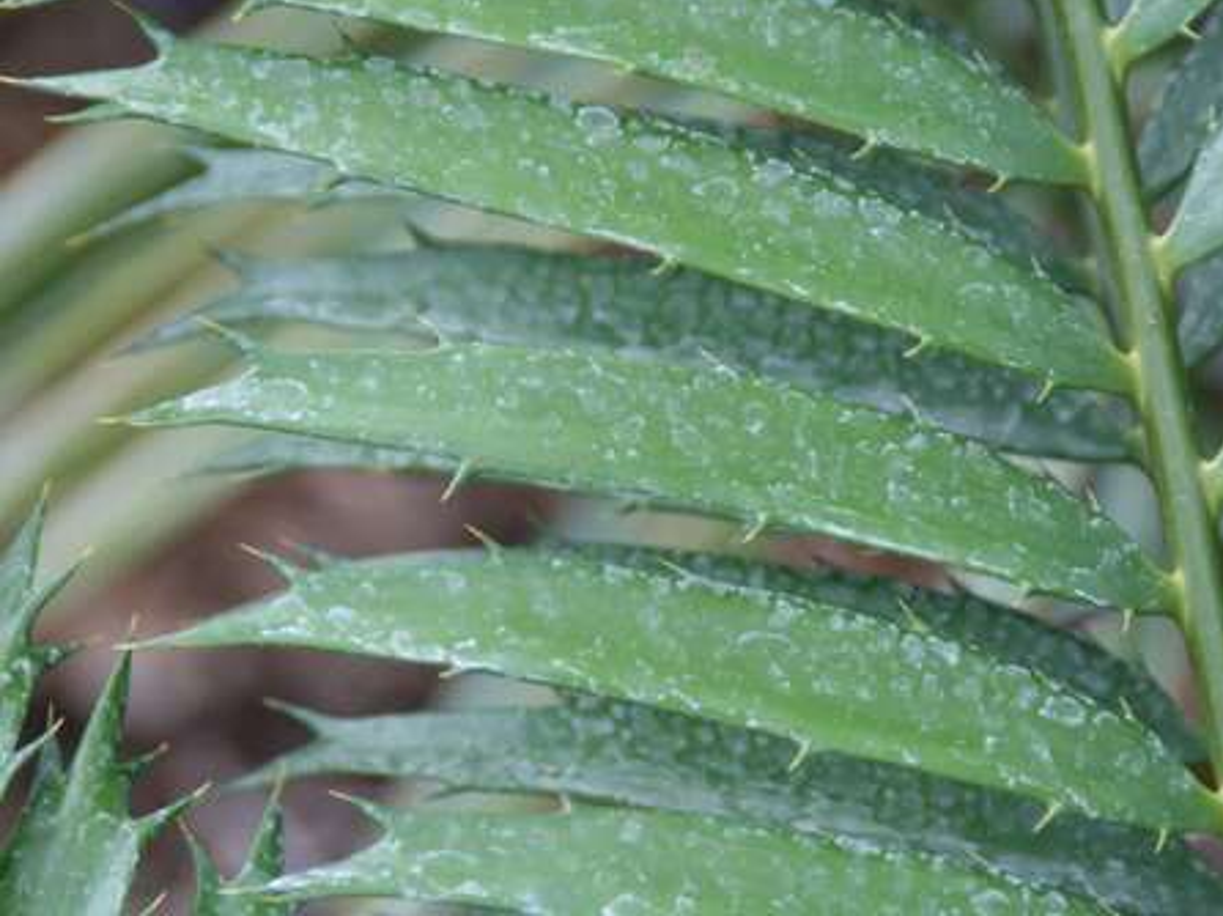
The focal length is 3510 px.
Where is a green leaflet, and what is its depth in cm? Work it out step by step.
Location: (629, 193)
Endpoints: (53, 78), (1114, 349)
Span in the image = sqrt((1114 - 53)^2 + (349 - 78)^2) = 1095 px
True span ≈ 14.5 cm
Distance from the camera = focal length * true span / span in the image = 3510 * 14.5 / 1095 = 46.5 cm
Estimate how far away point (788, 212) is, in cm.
46.8
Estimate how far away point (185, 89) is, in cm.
46.1
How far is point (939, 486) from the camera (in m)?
0.46
